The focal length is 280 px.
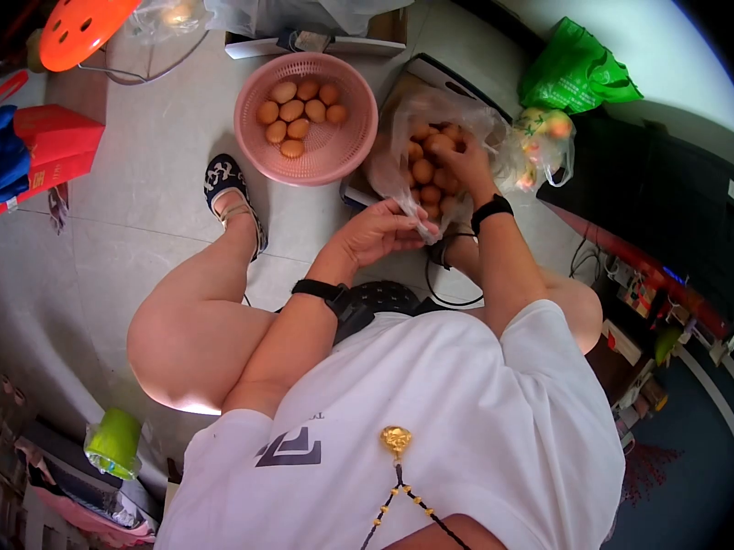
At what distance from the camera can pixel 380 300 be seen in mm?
674

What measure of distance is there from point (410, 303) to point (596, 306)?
44.6 centimetres

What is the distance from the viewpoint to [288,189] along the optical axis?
1.976 feet

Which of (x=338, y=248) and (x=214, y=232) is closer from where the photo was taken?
(x=338, y=248)

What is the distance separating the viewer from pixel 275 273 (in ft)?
2.162

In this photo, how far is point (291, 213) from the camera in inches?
24.59

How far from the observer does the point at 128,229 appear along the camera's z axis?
0.512m

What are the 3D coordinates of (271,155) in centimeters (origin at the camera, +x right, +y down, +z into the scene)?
(-18.5, -24.1, 50.4)

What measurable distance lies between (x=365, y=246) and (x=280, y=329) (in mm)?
159

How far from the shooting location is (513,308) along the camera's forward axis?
1.087ft

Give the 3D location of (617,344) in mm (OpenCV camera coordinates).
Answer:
(1079, 266, 822)

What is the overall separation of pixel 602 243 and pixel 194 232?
4.590ft

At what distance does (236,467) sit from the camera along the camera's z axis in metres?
0.151

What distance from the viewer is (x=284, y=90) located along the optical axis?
45.4cm

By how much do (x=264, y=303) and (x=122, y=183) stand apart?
0.482 metres

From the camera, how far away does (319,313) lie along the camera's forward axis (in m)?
0.335

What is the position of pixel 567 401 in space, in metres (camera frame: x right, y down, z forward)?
(0.147, 0.087, 0.150)

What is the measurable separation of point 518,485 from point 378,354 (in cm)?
14.9

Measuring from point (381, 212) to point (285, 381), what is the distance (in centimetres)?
26.0
